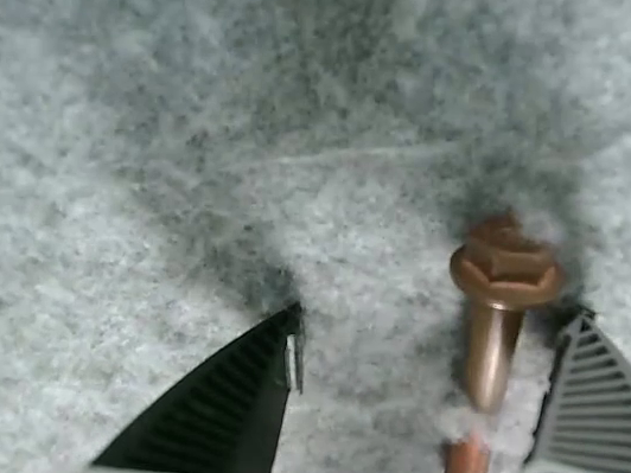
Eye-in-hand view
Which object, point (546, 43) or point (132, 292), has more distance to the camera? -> point (132, 292)
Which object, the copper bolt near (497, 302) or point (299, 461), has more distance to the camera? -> point (299, 461)
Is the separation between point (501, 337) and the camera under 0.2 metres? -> Yes
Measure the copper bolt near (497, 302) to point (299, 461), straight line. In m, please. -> 0.064
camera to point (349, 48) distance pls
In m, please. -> 0.091
